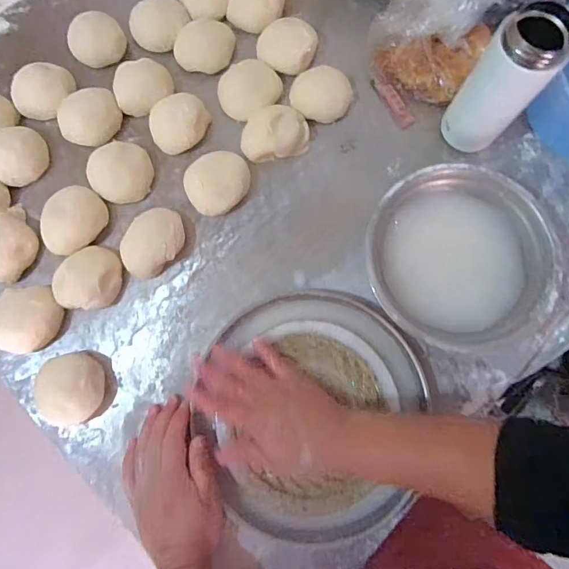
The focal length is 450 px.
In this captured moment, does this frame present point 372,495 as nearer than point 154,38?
Yes

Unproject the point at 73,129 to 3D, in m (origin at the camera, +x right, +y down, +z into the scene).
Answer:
(-0.257, -0.191, 0.525)

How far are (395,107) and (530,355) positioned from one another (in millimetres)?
328

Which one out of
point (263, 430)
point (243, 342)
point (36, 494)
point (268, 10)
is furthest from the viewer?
point (36, 494)

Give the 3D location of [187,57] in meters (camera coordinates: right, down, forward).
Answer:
(-0.124, -0.291, 0.539)

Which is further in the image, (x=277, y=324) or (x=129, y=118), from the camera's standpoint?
(x=129, y=118)

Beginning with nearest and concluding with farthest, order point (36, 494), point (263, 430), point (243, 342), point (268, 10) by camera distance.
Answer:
point (263, 430)
point (243, 342)
point (268, 10)
point (36, 494)

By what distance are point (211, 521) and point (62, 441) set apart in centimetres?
18.2

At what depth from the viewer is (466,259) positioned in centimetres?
46.9

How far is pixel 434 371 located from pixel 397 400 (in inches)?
2.22

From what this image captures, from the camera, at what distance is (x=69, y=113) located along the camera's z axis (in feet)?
1.71

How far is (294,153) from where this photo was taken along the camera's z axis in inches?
20.84

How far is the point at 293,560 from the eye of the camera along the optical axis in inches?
18.42

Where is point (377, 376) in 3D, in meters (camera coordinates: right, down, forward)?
(0.097, 0.093, 0.480)

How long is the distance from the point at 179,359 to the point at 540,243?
40.6 cm

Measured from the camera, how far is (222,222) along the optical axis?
0.52 metres

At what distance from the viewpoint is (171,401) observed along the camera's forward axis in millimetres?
490

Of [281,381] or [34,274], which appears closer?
[281,381]

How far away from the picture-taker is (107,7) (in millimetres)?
555

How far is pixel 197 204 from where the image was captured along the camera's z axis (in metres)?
0.51

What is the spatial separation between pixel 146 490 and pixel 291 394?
6.47 inches

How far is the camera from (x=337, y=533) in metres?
0.47

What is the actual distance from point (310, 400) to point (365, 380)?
0.07 meters
